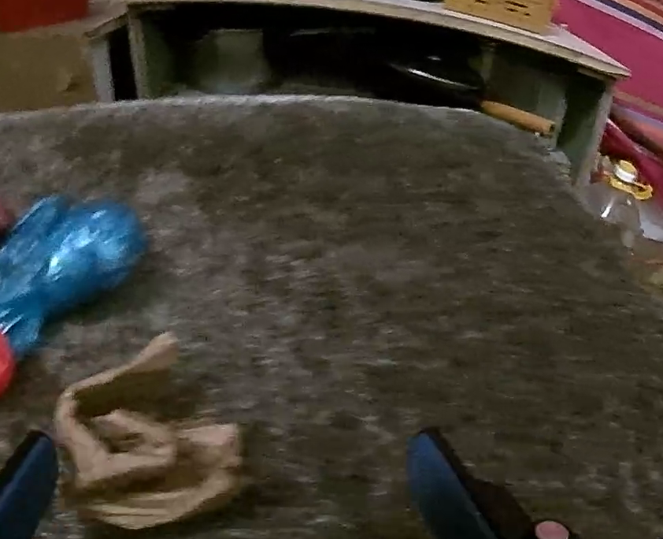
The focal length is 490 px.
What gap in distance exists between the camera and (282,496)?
13.9cm

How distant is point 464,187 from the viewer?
11.71 inches

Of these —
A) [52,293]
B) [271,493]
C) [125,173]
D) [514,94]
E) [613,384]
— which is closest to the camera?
[271,493]

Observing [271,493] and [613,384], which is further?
[613,384]

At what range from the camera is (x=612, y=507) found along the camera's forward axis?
14.3 cm

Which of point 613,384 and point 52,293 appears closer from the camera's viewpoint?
point 52,293

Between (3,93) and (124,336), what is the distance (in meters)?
0.616

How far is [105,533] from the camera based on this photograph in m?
0.119

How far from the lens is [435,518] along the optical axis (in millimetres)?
95

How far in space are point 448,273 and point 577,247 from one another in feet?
0.318

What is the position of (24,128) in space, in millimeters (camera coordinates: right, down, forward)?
(-222, -110, 297)

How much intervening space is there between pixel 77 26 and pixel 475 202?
59.5cm

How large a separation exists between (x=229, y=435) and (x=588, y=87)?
755mm

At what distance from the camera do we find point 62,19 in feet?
1.952

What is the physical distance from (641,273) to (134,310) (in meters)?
0.287

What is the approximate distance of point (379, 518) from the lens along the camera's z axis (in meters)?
0.137

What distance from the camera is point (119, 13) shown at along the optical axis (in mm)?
617

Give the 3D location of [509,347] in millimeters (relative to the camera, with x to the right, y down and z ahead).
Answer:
(78, 32, 199)

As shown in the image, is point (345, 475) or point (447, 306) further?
point (447, 306)

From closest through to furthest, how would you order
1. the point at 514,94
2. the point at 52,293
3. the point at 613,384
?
the point at 52,293 < the point at 613,384 < the point at 514,94

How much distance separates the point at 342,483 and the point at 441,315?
0.091m

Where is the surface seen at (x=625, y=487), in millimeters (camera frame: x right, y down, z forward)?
(120, 79, 150)

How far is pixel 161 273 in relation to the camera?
0.689 feet
